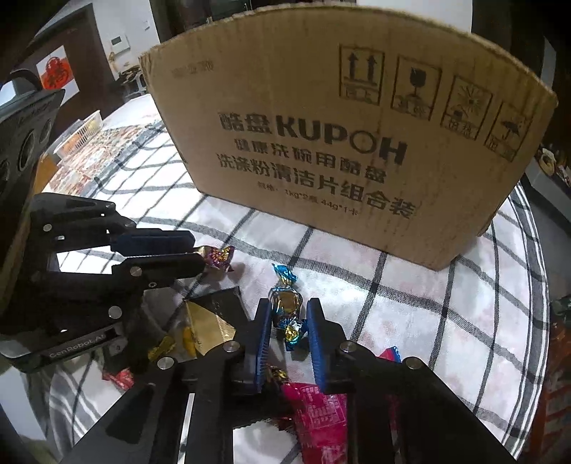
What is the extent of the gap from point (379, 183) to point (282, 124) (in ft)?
0.19

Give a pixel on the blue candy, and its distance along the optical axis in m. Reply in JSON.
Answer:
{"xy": [286, 303], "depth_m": 0.123}

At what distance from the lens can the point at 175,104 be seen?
110 millimetres

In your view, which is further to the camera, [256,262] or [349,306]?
[256,262]

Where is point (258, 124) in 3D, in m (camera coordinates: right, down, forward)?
(-0.017, -0.066, 0.106)

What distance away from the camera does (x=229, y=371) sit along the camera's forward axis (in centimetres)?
6.8

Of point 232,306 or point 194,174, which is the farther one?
point 194,174

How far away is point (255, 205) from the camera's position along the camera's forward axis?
18.2cm

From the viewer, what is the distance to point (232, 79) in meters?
0.08

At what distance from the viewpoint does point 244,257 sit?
6.57 inches

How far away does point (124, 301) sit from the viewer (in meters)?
0.08

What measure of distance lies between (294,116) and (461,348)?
0.605 feet

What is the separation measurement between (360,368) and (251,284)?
4.11 inches

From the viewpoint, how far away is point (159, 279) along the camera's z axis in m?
0.11

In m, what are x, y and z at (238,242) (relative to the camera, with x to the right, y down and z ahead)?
(-0.040, -0.002, 0.175)

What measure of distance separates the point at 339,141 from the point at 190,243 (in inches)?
4.58

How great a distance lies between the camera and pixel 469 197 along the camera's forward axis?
80 millimetres

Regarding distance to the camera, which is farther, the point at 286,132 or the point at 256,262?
the point at 256,262
